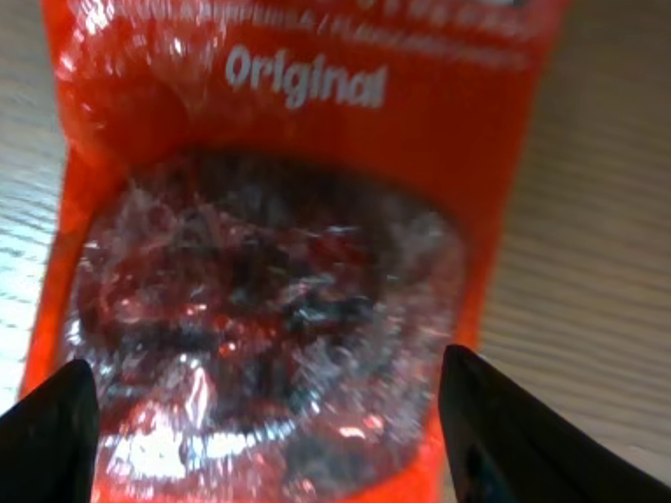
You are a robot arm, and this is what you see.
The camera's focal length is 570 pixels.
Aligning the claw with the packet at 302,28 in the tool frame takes 0.8 centimetres to the right and 5.7 centimetres up.
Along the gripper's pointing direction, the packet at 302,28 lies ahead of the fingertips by 2.9 centimetres.
